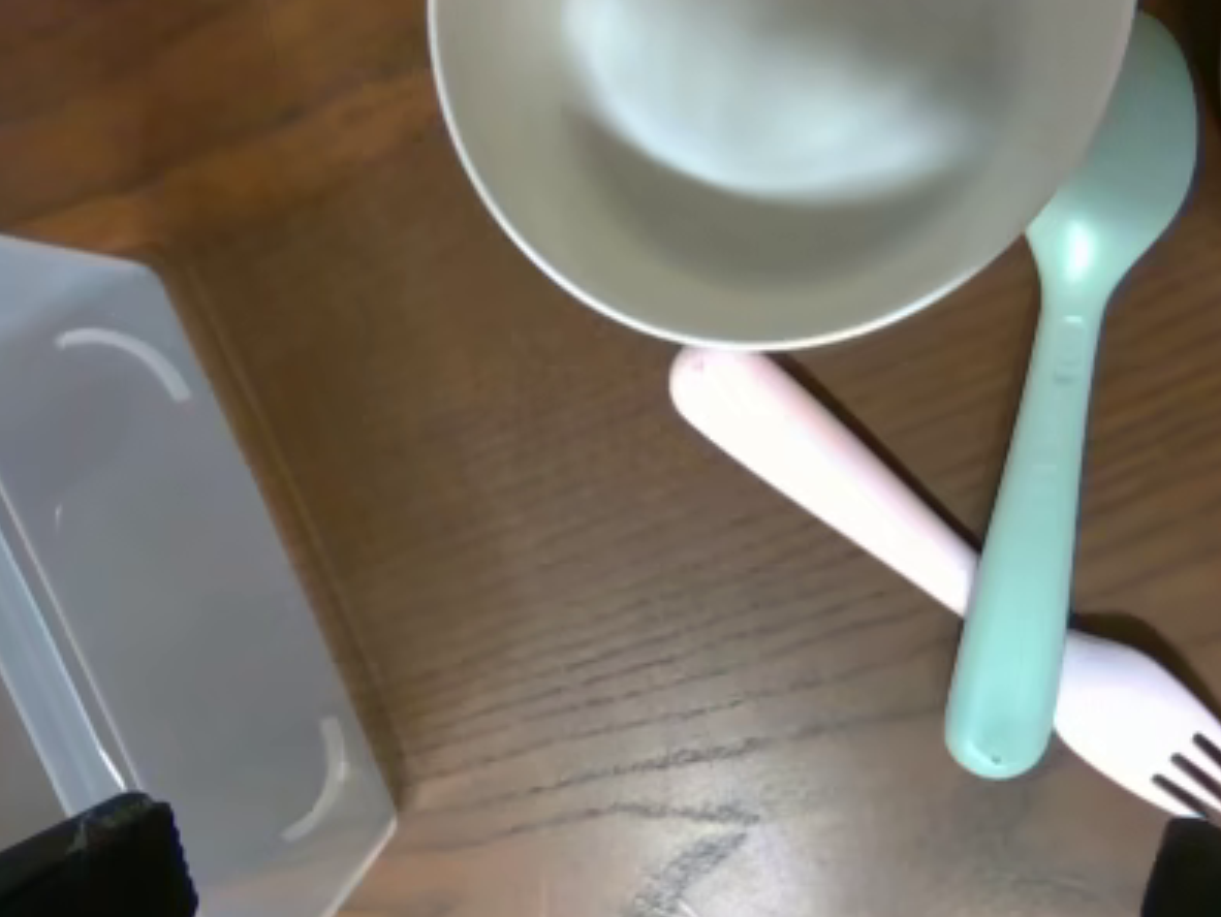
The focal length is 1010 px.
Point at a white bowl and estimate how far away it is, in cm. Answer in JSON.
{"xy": [766, 144], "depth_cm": 21.6}
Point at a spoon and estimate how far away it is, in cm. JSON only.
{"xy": [1110, 212], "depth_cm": 19.9}
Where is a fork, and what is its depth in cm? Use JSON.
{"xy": [1138, 726], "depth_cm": 21.6}
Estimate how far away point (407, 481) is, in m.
0.246
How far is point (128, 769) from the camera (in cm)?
16.3
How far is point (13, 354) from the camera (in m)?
0.177
